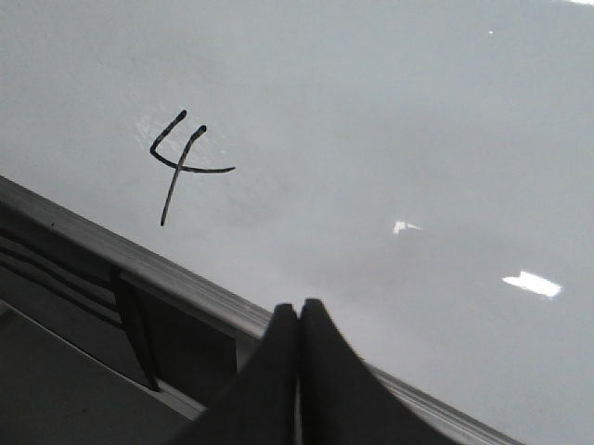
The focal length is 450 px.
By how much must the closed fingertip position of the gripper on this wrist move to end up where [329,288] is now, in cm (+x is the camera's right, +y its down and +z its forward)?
(1.7, 1.6, 17.0)

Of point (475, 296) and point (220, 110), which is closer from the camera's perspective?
point (475, 296)

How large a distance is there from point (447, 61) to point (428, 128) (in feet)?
0.125

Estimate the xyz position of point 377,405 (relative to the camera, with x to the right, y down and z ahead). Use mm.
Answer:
(12, 29, 70)

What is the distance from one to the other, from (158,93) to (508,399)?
0.293 metres

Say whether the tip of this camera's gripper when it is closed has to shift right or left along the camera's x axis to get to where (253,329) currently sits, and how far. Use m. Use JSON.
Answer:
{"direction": "left", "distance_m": 0.032}

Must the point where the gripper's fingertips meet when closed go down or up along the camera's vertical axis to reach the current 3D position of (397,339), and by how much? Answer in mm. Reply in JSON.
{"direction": "down", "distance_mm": 45}

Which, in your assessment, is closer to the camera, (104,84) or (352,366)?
(352,366)

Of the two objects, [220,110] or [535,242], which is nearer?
[535,242]

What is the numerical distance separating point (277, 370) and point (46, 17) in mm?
367

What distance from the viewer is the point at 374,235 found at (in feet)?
0.907

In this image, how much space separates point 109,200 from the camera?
335 mm

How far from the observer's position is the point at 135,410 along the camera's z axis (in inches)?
42.55

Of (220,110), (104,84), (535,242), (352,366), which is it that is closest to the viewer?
(352,366)

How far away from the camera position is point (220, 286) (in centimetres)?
31.2

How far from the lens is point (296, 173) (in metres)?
0.290

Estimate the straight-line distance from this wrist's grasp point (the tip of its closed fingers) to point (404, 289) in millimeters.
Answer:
168

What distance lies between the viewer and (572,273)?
245 mm

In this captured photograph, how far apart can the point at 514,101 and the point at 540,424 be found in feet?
0.586

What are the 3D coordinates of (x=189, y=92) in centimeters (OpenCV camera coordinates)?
(-7.6, -8.2, 31.1)

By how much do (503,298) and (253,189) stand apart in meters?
0.164

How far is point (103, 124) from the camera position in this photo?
1.095 ft

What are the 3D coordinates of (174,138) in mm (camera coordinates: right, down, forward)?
(-88, -52, 316)

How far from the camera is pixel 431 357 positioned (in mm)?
270

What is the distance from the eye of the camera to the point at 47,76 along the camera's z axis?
34.7 cm

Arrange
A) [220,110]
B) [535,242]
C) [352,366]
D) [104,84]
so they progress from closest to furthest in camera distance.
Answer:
[352,366], [535,242], [220,110], [104,84]

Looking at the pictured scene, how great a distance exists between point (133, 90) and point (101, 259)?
0.408 ft
